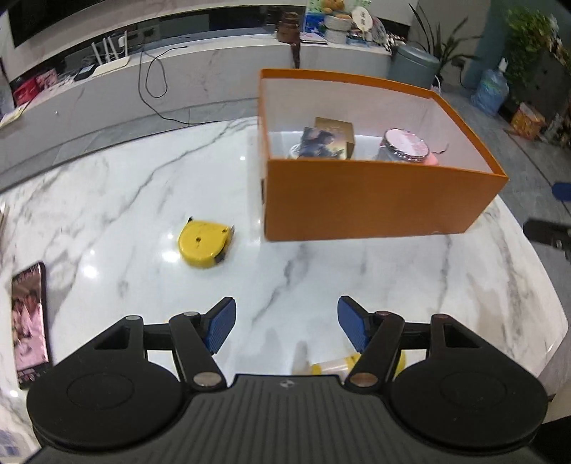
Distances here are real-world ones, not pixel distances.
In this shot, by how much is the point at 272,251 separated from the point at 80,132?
143.7 centimetres

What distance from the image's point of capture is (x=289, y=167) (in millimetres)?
207

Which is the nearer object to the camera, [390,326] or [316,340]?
[390,326]

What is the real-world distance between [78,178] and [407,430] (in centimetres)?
49.5

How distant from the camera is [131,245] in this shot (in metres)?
0.280

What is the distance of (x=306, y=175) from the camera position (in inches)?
8.51

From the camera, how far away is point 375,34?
1176 millimetres

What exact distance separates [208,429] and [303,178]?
0.653 feet

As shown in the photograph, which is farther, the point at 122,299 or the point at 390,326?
the point at 122,299

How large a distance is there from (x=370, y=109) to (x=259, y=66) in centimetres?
99.7

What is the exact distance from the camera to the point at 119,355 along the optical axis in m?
0.059

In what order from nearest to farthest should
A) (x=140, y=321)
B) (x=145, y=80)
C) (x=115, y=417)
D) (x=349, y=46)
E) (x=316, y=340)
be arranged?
1. (x=115, y=417)
2. (x=140, y=321)
3. (x=316, y=340)
4. (x=145, y=80)
5. (x=349, y=46)

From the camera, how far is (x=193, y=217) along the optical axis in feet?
1.012

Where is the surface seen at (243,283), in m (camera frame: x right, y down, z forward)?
(-0.044, 0.046, 0.268)

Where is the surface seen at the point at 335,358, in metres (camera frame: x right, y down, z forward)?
(0.046, 0.113, 0.232)

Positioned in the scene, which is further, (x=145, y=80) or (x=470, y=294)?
(x=145, y=80)

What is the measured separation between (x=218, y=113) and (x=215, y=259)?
1.114 metres

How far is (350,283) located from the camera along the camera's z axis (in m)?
0.277

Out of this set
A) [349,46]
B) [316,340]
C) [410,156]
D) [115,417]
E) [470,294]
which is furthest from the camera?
[349,46]

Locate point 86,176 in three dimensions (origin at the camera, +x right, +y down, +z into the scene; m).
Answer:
(-0.332, -0.103, 0.339)

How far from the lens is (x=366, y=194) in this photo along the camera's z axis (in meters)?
0.242

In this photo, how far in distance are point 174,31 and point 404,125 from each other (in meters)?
1.423

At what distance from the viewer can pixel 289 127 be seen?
40.4 centimetres
